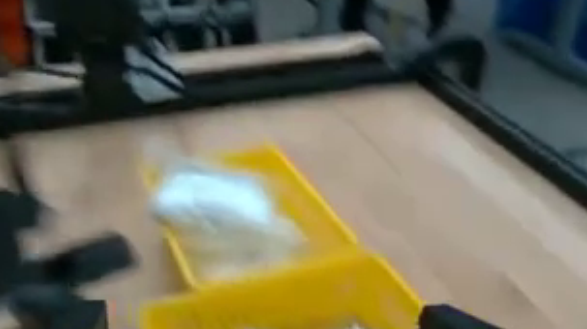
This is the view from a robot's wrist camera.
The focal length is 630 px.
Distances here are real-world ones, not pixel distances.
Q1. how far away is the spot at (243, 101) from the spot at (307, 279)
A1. 38.2cm

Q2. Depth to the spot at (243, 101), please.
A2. 72.5cm

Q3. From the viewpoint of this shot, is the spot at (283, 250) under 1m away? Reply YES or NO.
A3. YES

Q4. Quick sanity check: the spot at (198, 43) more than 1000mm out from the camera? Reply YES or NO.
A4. YES

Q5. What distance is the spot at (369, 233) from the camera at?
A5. 51.1cm

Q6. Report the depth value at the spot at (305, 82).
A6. 74.6cm

